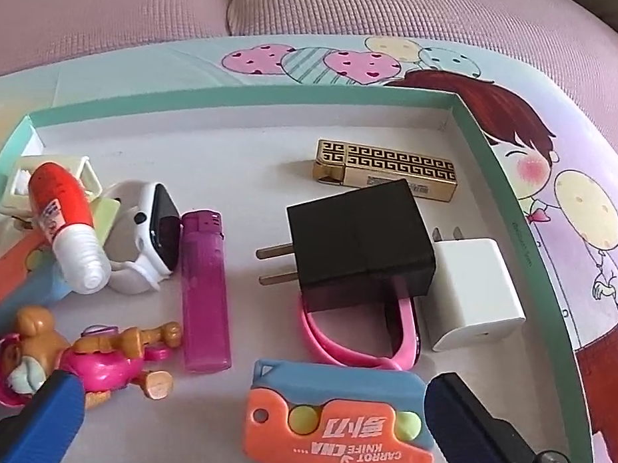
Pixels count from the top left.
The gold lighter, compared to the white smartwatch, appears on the right side in the image.
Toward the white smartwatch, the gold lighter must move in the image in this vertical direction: down.
